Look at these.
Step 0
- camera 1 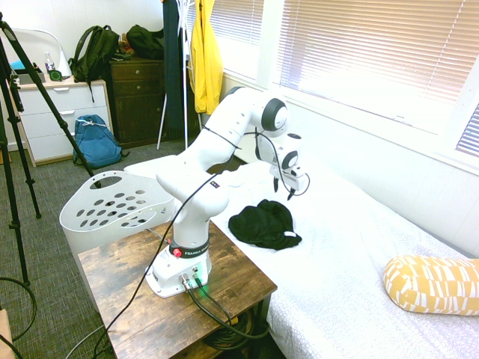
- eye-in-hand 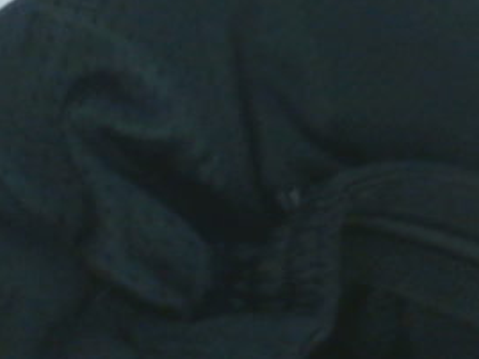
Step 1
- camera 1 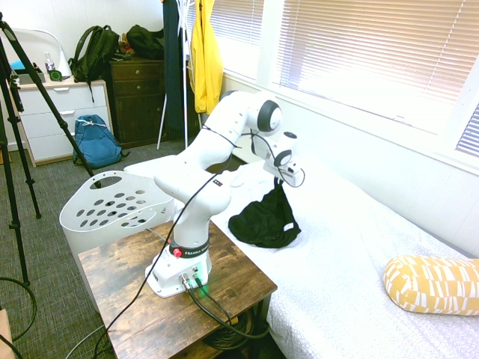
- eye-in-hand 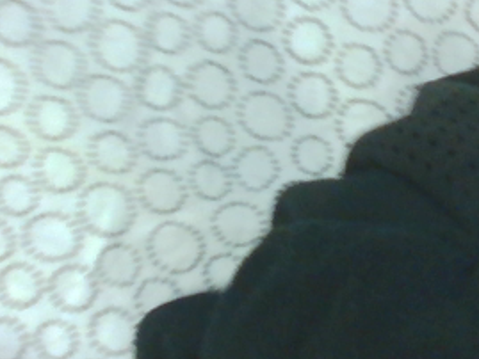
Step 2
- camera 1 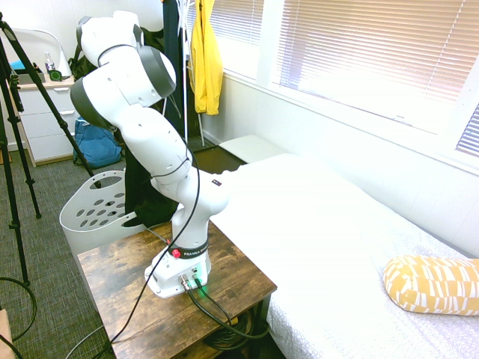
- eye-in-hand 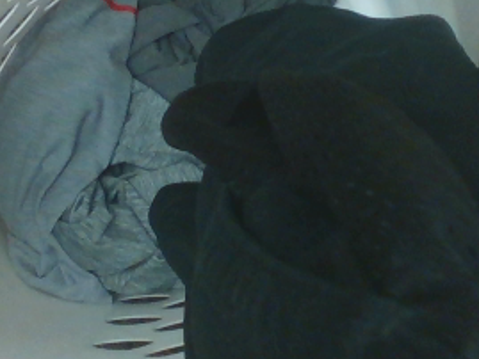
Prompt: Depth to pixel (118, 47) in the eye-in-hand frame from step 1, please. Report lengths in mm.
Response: 339 mm

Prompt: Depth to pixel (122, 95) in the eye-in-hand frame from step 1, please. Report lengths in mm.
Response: 339 mm

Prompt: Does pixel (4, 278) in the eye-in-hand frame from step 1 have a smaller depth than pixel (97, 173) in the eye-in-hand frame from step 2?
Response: Yes

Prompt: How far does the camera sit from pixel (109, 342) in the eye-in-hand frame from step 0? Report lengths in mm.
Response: 258 mm

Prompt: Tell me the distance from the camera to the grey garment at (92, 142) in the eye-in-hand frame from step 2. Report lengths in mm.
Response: 937 mm

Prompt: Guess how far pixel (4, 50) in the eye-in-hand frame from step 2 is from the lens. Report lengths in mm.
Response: 924 mm

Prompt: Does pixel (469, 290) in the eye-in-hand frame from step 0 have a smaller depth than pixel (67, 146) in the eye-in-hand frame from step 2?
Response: Yes

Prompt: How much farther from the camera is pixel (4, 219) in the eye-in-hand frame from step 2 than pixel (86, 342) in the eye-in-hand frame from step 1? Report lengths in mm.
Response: 621 mm

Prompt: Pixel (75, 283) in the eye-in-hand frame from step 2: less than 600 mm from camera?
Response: No

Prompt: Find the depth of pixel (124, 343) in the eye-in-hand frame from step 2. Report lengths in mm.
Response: 891 mm

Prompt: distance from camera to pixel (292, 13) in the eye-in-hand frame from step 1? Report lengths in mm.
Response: 341 mm

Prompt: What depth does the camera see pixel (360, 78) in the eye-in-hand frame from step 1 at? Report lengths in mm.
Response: 342 mm

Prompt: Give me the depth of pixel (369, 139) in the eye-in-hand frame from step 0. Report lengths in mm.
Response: 292 mm

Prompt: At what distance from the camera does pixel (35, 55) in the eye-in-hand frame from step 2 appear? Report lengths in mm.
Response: 934 mm

